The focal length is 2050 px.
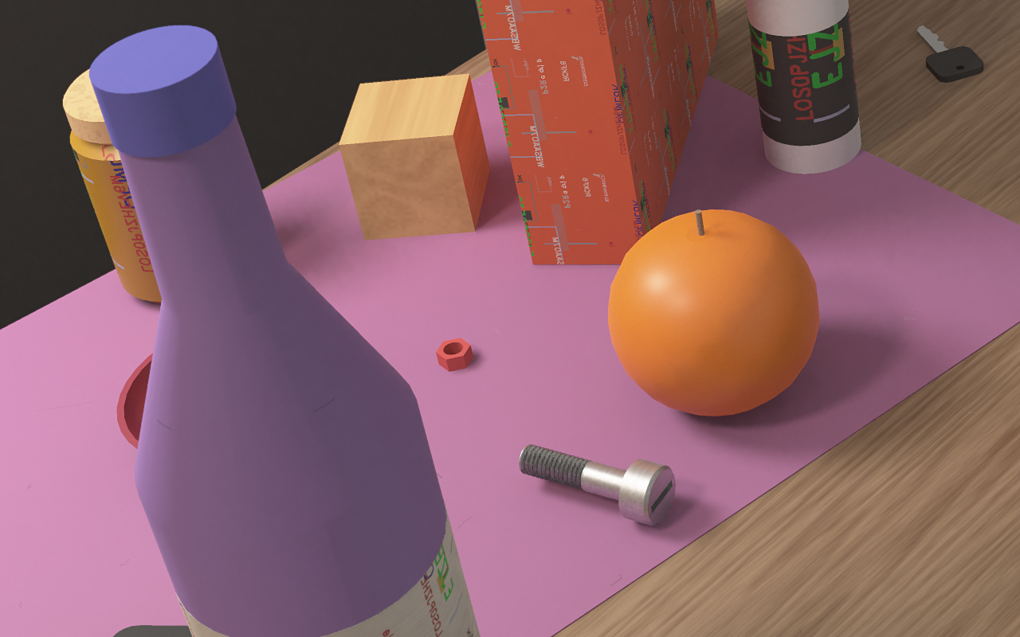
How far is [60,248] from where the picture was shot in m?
1.357

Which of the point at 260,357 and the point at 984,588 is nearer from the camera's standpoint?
the point at 260,357

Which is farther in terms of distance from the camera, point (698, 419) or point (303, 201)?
point (303, 201)

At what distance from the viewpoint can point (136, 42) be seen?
0.475m

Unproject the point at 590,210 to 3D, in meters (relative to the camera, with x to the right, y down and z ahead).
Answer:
(0.035, -0.046, 0.876)

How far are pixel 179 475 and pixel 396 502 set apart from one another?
55 millimetres

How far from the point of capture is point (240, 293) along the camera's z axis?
0.489 metres

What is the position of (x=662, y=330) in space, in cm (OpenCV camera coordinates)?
(5.6, 0.4, 75.7)

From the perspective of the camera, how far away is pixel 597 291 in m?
0.879

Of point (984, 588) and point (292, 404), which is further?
point (984, 588)

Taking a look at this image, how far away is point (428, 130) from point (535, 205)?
6.5 cm

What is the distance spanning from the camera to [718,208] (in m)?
0.912

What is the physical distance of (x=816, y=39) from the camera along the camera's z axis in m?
0.880

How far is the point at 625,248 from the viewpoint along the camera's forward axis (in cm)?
88.4

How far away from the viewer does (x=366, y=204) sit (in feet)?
3.051

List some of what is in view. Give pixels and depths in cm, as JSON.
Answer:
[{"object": "cube", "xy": [416, 157], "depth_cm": 91.1}, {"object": "nut", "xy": [454, 354], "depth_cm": 84.9}]

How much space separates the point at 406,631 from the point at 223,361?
0.093m

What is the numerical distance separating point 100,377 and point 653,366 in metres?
0.265
